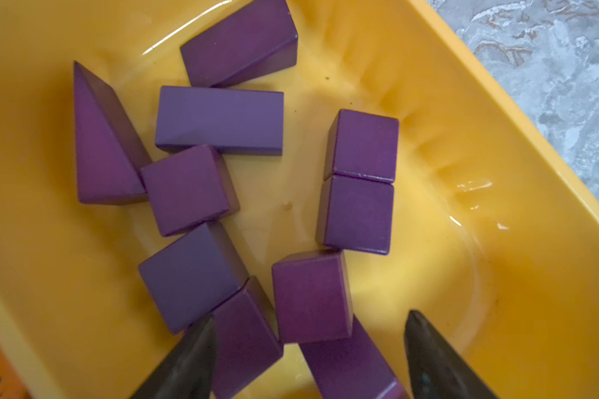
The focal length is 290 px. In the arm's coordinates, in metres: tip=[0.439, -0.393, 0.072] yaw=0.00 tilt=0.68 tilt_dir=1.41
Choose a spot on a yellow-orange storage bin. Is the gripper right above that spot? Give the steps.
Yellow-orange storage bin: pixel (526, 266)
Spot straight below the gripper: (306, 306)
Offset right in the image ~ 0.102 m
Offset up in the image ~ 0.013 m
Image right, in the arm's axes = (cos(yaw), sin(yaw)) = (cos(0.00), sin(0.00)) = (1.000, 0.000)
Image up, in the arm's axes = (-sin(yaw), cos(yaw)) = (0.000, 1.000)
Move = offset right * image right + offset up * image up = 0.102 * (1.000, 0.000) + 0.013 * (0.000, 1.000) = (0.102, 0.013) m
Target = tip + move = (0.439, -0.393) + (0.102, 0.013) = (0.541, -0.380) m
Length of the move = sqrt(0.102**2 + 0.013**2) = 0.103 m
Lined up (within 0.02 m)? 0.103 >= 0.02, so no
